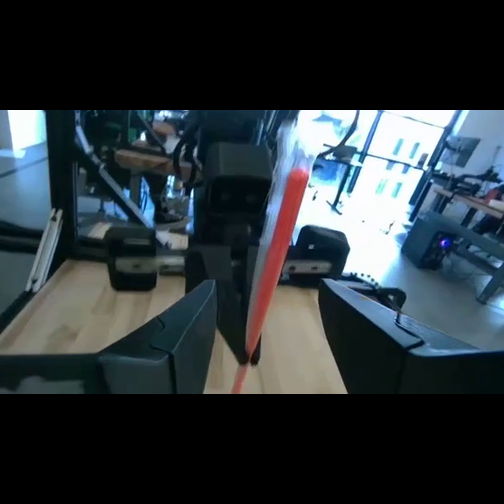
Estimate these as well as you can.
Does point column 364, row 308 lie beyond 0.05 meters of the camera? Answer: yep
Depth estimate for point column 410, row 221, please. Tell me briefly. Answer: Maybe 4.31 meters.
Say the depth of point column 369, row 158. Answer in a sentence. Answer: It's 4.65 meters away.
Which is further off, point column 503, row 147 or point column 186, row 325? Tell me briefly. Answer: Probably point column 503, row 147.
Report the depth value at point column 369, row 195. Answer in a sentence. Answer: The camera is 4.91 meters from point column 369, row 195.
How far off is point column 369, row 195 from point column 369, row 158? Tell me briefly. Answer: Around 0.62 meters.
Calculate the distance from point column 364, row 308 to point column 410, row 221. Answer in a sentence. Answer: They're about 4.87 meters apart.
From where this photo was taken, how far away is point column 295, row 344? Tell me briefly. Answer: Estimated at 0.51 meters.
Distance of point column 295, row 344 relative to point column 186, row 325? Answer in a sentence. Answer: It's about 0.48 meters.
